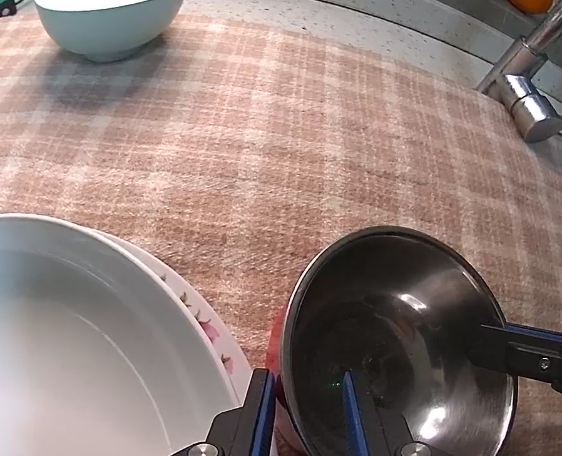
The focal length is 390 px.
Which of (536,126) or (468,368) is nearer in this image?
(468,368)

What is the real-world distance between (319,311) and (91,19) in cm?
20.7

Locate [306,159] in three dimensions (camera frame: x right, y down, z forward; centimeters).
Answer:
(1.5, -4.1, 22.6)

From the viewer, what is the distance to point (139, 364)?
12.4 cm

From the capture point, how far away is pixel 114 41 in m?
0.21

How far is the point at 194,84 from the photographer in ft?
0.79

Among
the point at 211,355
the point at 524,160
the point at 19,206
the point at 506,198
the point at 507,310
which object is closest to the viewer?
the point at 211,355

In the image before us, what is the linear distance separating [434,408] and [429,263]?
0.07 metres

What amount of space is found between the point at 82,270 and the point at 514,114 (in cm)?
35.6

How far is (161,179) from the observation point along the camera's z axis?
20.0 centimetres

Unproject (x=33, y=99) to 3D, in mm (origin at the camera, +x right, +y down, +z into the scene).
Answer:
(-167, -92, 211)

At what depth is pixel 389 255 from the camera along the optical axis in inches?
6.10

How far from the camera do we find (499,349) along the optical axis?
136 millimetres

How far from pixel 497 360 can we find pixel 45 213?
0.757 feet

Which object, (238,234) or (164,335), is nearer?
(164,335)

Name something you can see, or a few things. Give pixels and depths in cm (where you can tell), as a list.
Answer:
- chrome faucet (532,111): 28.0 cm
- checked cloth (253,128): 22.9 cm
- floral plate (216,339)
- steel bowl (397,339): 16.2 cm
- deep white plate (23,365): 12.3 cm
- pale blue bowl (109,6): 18.2 cm

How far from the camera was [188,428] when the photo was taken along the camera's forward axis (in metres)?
0.11

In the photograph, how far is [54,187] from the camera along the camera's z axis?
18.6 cm
